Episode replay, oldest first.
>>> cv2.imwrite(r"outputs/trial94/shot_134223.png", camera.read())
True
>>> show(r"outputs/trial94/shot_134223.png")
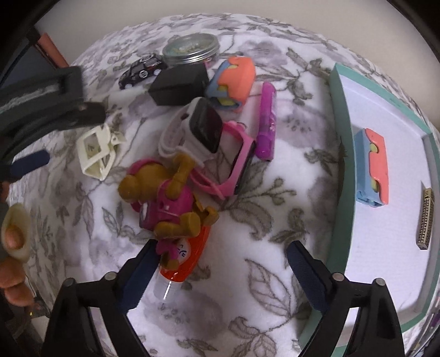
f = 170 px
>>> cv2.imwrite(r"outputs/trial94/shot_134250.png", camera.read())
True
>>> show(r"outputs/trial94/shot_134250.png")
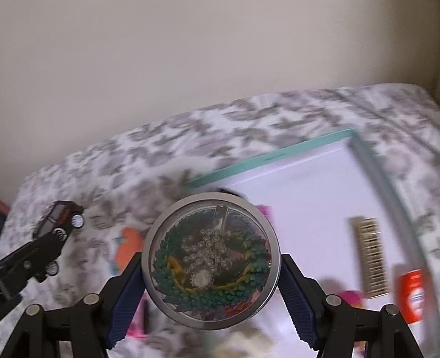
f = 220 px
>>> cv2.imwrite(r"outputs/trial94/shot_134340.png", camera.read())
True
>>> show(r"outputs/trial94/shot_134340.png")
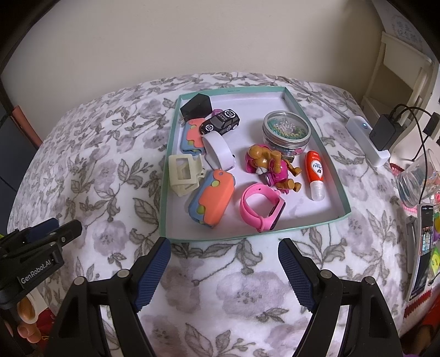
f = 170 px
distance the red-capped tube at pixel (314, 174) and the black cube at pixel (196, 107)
21.6 centimetres.
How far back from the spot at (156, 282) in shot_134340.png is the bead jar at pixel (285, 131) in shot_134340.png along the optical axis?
12.1 centimetres.
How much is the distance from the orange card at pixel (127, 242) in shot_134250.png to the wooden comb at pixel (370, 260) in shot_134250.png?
28.3 centimetres.
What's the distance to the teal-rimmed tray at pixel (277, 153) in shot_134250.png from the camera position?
25.6 centimetres.
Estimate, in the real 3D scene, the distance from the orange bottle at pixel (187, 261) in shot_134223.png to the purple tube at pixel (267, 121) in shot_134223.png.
11.9 centimetres.
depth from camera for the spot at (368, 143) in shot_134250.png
25.1 centimetres.
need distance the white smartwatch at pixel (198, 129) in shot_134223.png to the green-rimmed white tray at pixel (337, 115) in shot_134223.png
13.8 centimetres.
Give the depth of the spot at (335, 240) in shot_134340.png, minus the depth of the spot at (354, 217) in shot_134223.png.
9.3 centimetres.
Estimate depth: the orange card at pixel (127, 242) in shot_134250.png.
25.9 centimetres.
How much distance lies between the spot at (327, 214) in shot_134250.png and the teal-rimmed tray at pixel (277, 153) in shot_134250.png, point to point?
9.2 centimetres.
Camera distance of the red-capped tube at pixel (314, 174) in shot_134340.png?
20.1 centimetres.
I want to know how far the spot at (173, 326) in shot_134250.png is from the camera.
20.0 centimetres.
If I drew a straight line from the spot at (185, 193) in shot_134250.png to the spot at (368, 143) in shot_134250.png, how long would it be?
26.9 centimetres.
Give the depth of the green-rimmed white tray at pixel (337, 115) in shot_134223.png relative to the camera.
12.7 centimetres.
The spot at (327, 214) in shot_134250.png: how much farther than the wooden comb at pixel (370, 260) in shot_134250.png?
5.7 centimetres.
